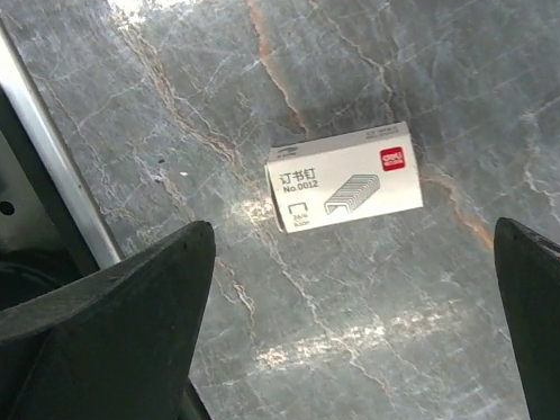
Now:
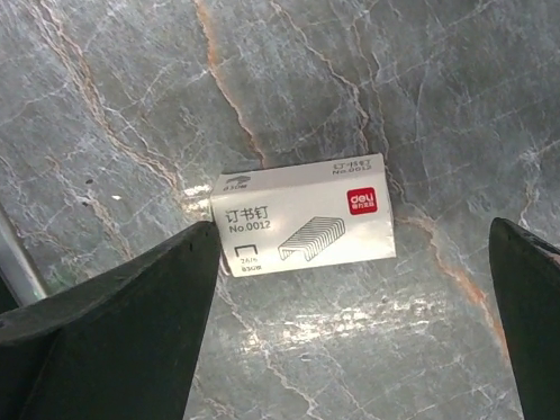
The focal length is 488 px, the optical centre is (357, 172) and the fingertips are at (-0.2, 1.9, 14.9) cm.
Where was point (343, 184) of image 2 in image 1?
[375, 145]
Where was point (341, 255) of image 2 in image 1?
[376, 207]
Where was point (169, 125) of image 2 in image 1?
[227, 108]
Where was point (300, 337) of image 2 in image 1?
[342, 291]
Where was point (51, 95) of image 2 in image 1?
[131, 89]
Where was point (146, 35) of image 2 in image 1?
[209, 34]
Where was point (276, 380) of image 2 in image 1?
[322, 332]
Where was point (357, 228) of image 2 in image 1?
[389, 182]
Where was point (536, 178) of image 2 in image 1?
[536, 135]
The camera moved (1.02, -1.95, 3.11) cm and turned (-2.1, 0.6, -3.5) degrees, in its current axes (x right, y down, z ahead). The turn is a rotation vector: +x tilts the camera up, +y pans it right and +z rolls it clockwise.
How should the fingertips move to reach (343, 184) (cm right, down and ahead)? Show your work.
Match in image 1: (375, 145)
Lens distortion: small
Corrected for the turn = (375, 145) rotated by (2.1, -0.6, 3.5) degrees = (372, 128)
Parallax in y = 128 - 184 = -56 px
Pixels from centre = 128 - 172 = -44 px
Depth = (focal length * move down - pixels from centre * move ahead) / parallax = (488 * (-1.95) - (-44) * 3.11) / (-56) = (-951.6 - (-136.84)) / (-56) = -814.76 / (-56) = 14.5 cm
Right of the camera = (x - centre x) * depth / focal length = (343 - 357) * 14.5 / 488 = -0.4 cm
Down from the camera = (y - centre y) * depth / focal length = (184 - 172) * 14.5 / 488 = 0.4 cm
From the fingertips = (right, down, depth) - fingertips = (-0.4, 0.4, 14.5) - (-0.2, 1.9, 14.9) = (-0.2, -1.5, -0.4) cm
Would closing now pinch that exact spot? maybe
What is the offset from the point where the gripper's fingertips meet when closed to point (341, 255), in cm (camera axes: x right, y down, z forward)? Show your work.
Match in image 1: (376, 207)
Lens distortion: small
Corrected for the turn = (376, 207) rotated by (2.1, -0.6, 3.5) degrees = (369, 190)
Parallax in y = 190 - 255 = -65 px
Pixels from centre = 190 - 172 = 18 px
Depth = (focal length * move down - pixels from centre * move ahead) / parallax = (488 * (-1.95) - 18 * 3.11) / (-65) = (-951.6 - 55.98) / (-65) = -1007.58 / (-65) = 15.5 cm
Right of the camera = (x - centre x) * depth / focal length = (341 - 357) * 15.5 / 488 = -0.5 cm
Down from the camera = (y - centre y) * depth / focal length = (255 - 172) * 15.5 / 488 = 2.6 cm
From the fingertips = (right, down, depth) - fingertips = (-0.5, 2.6, 15.5) - (-0.2, 1.9, 14.9) = (-0.3, 0.7, 0.6) cm
Would closing now pinch that exact spot? yes
